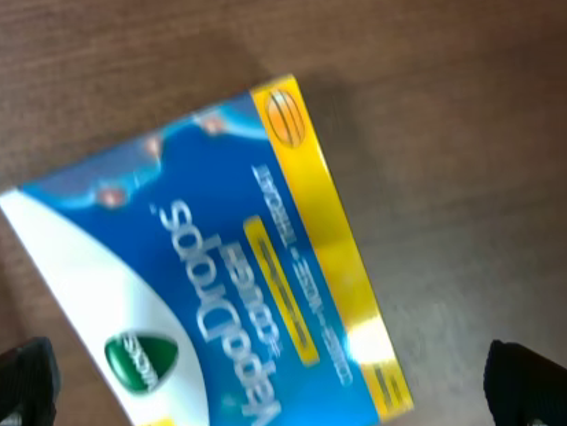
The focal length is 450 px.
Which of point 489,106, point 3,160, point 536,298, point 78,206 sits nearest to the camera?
point 78,206

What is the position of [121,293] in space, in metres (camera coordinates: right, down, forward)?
(-0.043, 0.021, 0.118)

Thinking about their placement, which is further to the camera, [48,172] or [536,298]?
[536,298]

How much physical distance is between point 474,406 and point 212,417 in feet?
0.378

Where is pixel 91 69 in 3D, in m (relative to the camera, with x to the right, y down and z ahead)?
(-0.058, -0.043, 0.132)

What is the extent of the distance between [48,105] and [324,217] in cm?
8.9

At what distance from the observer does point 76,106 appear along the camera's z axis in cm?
13.3

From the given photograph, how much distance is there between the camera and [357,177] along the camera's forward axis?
0.154 meters

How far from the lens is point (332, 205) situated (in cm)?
12.5

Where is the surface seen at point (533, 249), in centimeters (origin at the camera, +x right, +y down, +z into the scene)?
(9.8, 1.4, 17.5)

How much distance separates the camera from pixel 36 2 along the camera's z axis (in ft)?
0.410

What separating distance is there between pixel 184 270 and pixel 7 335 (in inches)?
2.79

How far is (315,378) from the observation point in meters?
0.136

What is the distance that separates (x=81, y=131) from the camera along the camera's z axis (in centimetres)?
13.4

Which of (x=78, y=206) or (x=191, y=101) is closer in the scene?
(x=78, y=206)

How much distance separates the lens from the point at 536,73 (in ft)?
0.523

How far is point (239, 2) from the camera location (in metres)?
0.136

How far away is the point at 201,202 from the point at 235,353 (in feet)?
0.147

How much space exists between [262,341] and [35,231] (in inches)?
2.65

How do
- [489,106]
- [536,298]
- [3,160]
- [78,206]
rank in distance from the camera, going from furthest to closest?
[536,298] > [489,106] > [3,160] > [78,206]

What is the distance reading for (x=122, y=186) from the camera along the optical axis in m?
0.113

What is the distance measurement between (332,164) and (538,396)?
0.092 metres

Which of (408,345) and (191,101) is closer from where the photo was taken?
(191,101)
